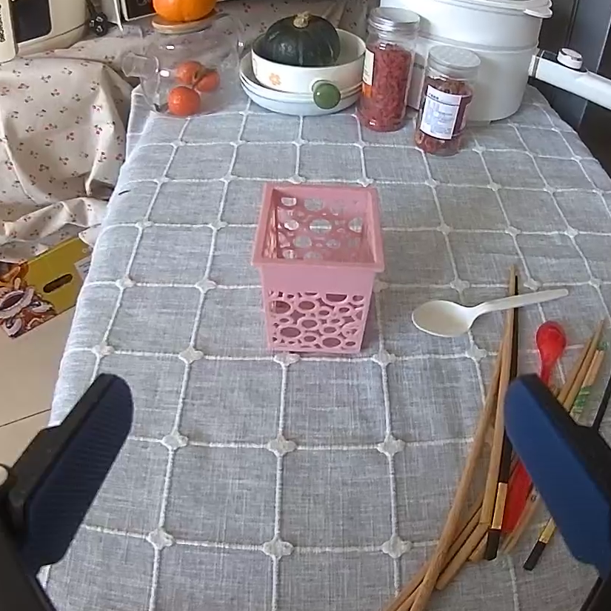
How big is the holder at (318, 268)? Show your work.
Actual span ≈ 12.0 cm
Opposite edges: (315, 353), (320, 183)
Apparent span = √((320 − 315)² + (353 − 183)²) = 170 px
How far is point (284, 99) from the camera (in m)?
0.524
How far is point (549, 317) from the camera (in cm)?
34.9
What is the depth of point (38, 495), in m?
0.061
